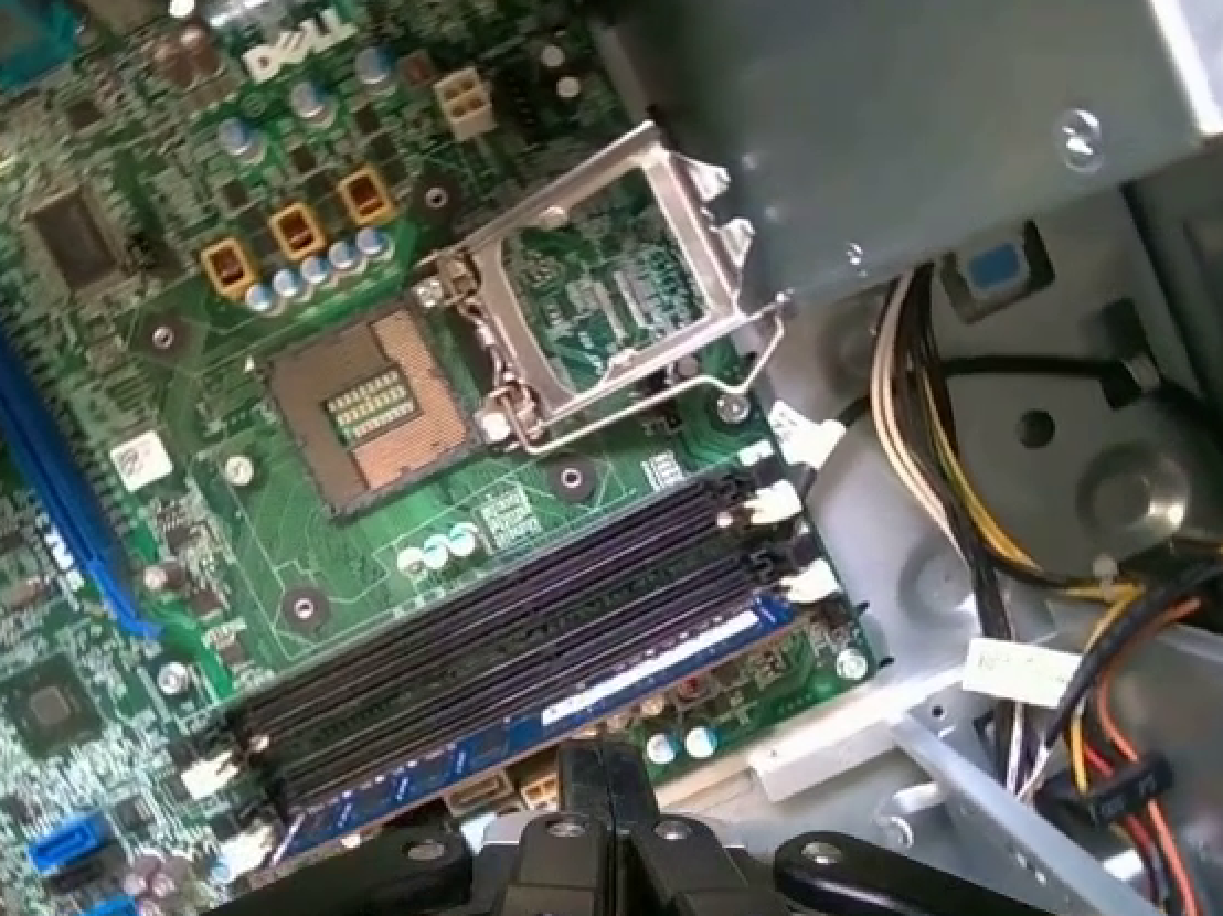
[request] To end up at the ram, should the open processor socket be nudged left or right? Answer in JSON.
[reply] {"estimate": "right"}
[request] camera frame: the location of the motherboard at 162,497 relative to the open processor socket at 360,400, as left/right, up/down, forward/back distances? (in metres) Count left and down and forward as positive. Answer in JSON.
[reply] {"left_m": 0.051, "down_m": 0.024, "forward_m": 0.004}
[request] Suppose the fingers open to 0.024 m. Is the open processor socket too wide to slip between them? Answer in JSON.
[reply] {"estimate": true}
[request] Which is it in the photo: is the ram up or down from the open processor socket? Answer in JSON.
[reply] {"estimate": "down"}
